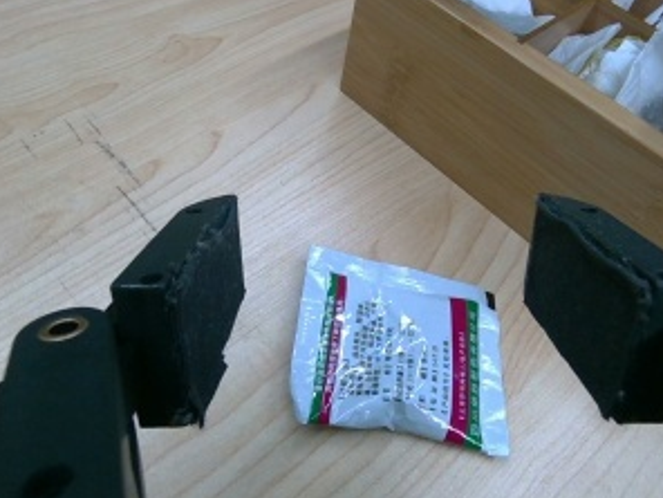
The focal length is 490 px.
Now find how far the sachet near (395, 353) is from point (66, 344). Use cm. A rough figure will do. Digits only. 13
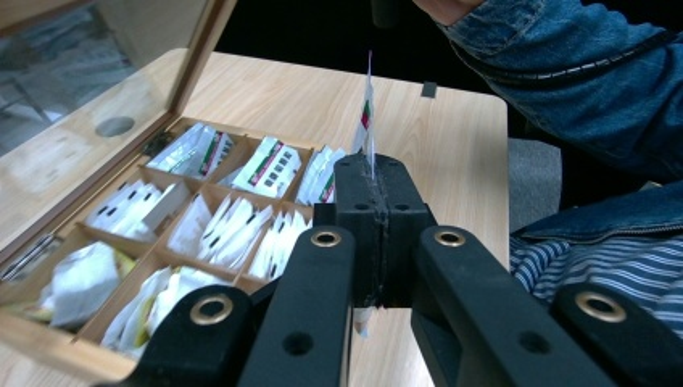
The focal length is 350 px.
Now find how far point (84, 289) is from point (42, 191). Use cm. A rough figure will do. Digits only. 7
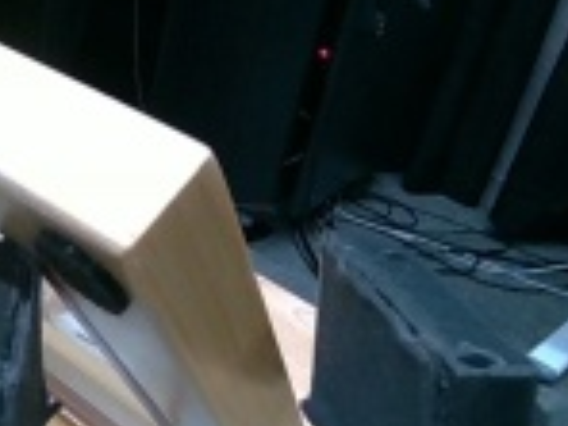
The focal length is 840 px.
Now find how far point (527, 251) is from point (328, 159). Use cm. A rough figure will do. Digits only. 60
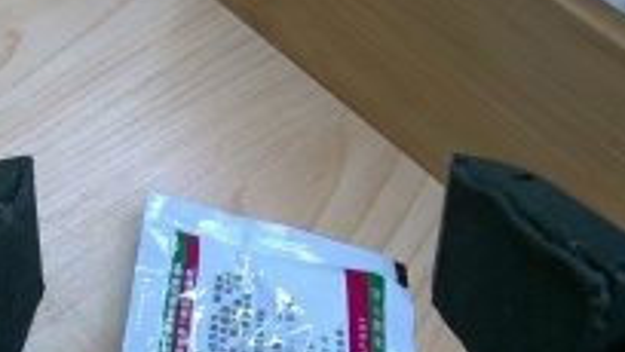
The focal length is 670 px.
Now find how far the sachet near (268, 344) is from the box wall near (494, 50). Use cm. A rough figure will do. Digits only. 10
